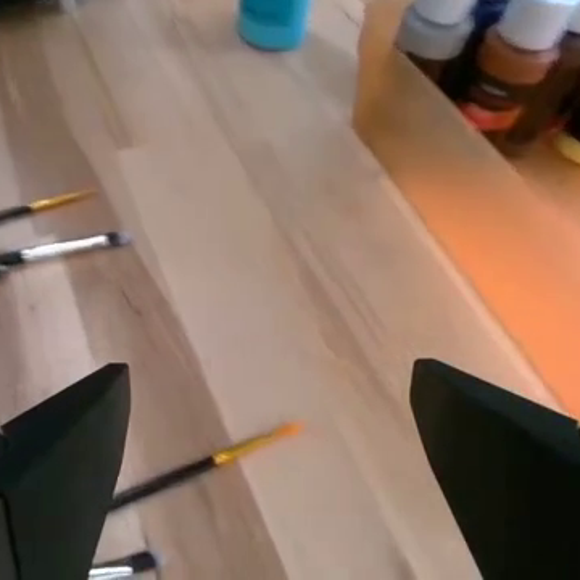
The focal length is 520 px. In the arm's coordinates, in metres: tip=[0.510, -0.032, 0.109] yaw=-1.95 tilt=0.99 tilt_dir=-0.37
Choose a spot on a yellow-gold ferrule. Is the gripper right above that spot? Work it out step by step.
Yellow-gold ferrule: at (229, 453)
Where the gripper would land: (261, 509)
Error right in the image ≈ -0.012 m
Error up in the image ≈ 0.020 m
Image right, in the arm's axes = (cos(yaw), sin(yaw)) = (cos(-1.95), sin(-1.95)) = (-0.370, -0.929)
Image up, in the arm's axes = (-sin(yaw), cos(yaw)) = (0.929, -0.370)
Move = error right · image right + error up · image up = -0.012 · (-0.370, -0.929) + 0.020 · (0.929, -0.370) = (0.023, 0.004) m
New position = tip + move = (0.510, -0.032) + (0.023, 0.004) = (0.533, -0.028) m
Distance to move = √(0.023² + 0.004²) = 0.023 m
Lined up (within 0.02 m)? 0.023 ≥ 0.02, so no
